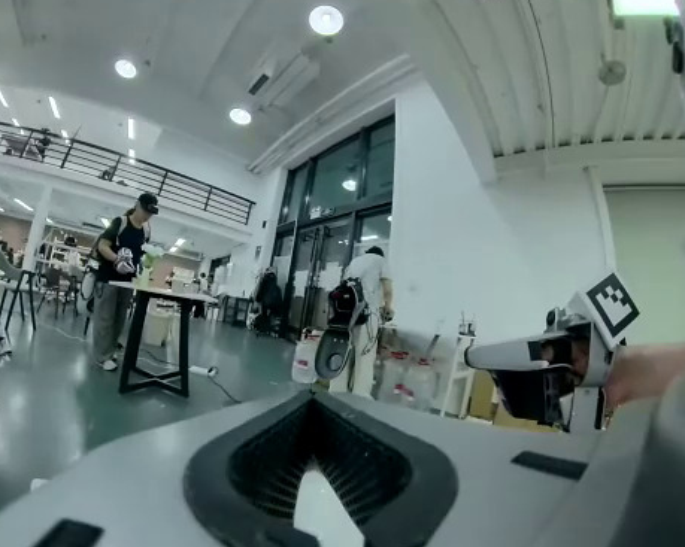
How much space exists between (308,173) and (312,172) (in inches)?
5.20

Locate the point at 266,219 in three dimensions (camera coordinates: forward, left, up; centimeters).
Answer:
(571.2, 202.1, 147.0)

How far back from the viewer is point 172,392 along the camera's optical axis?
4.019ft

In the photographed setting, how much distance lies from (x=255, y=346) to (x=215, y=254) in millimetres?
5175

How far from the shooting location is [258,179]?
657.8 centimetres

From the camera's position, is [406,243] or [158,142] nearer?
[406,243]

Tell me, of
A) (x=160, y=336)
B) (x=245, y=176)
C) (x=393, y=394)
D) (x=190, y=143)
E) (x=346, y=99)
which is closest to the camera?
(x=393, y=394)

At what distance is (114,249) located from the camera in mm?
1227

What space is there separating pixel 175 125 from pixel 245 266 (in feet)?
14.518

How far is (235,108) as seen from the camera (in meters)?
4.157

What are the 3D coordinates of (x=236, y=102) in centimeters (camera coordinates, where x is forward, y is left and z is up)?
(453.3, 254.7, 445.5)

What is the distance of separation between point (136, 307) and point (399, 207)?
3050mm

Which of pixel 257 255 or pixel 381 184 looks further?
pixel 257 255

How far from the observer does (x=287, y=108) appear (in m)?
4.738

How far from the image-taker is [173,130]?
4.399 metres

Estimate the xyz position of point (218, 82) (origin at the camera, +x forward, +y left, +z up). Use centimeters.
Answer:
(390.4, 276.4, 464.2)

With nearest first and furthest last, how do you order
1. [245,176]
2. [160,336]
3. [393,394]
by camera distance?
[393,394]
[160,336]
[245,176]

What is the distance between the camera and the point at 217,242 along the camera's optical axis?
616.8 cm

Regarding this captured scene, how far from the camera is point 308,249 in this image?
4724 mm

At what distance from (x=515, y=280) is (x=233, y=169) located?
7.139 m

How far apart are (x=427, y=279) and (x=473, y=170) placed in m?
1.433

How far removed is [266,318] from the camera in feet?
15.880
